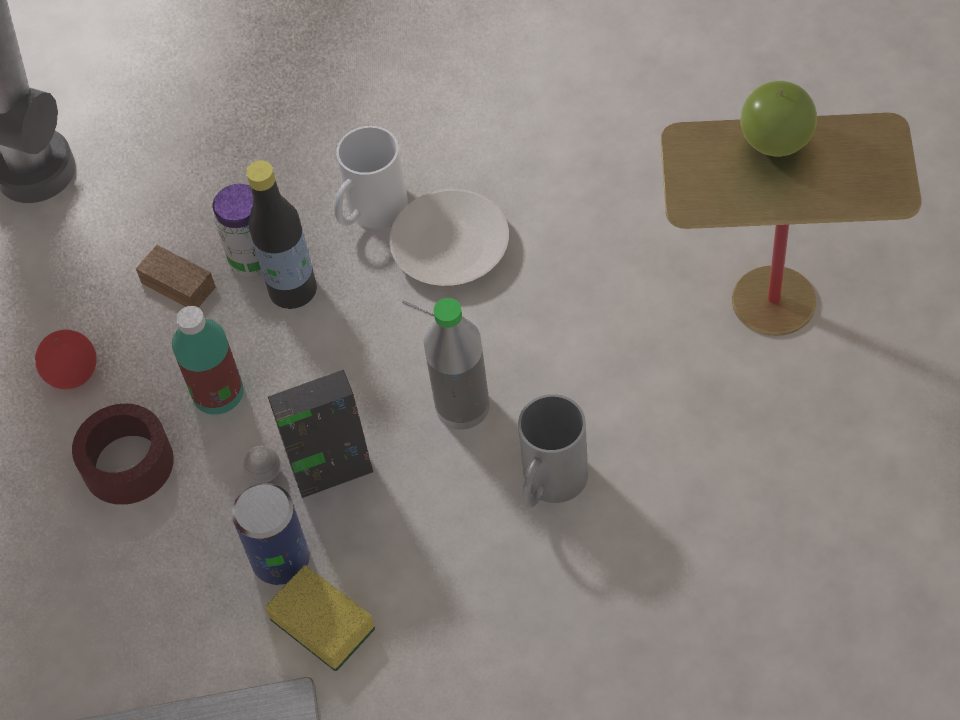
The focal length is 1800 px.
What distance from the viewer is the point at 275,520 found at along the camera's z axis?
1900mm

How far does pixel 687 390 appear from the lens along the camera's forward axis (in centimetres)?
209.1

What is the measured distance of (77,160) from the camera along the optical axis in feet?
7.70

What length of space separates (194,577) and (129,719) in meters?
0.18

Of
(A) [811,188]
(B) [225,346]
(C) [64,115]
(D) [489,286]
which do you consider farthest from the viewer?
(C) [64,115]

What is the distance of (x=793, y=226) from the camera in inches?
86.86

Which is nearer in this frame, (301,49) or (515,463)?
(515,463)

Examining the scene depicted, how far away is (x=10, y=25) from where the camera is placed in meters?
2.13

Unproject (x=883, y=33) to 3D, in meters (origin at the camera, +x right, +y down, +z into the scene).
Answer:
(0.530, -0.429, 2.363)

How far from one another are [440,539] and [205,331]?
351mm

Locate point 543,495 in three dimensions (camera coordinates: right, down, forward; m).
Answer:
(0.071, 0.152, 2.015)

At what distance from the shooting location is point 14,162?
227.7cm

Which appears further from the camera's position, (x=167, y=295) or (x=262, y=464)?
(x=167, y=295)

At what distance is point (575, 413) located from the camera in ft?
6.47

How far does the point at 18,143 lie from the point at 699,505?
0.94 m

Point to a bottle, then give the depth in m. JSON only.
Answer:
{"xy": [206, 362], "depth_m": 2.029}

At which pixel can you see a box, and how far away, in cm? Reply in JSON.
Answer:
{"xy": [321, 433], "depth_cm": 195.8}

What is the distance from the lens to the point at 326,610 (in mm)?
1936

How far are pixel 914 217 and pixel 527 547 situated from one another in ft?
2.12
